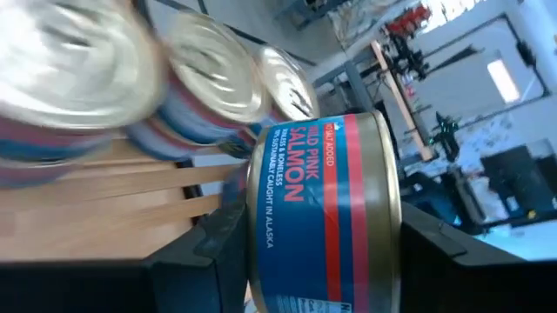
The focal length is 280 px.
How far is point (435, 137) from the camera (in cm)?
289.2
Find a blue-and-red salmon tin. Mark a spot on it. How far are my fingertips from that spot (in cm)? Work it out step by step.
Where the fingertips would meet: at (304, 204), depth ≈ 10.9 cm
Blue-and-red salmon tin: at (322, 216), depth ≈ 7.9 cm
Ahead = object depth - fingertip depth = 7.9 - 10.9 = -3.0 cm
Right of the fingertips ≈ 0.2 cm
Down from the fingertips ≈ -0.1 cm
Straight-line distance = sqrt(ahead^2 + right^2 + down^2) = sqrt((-3.0)^2 + 0.2^2 + (-0.1)^2) = 3.0 cm
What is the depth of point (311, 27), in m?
3.955
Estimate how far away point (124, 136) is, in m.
0.204
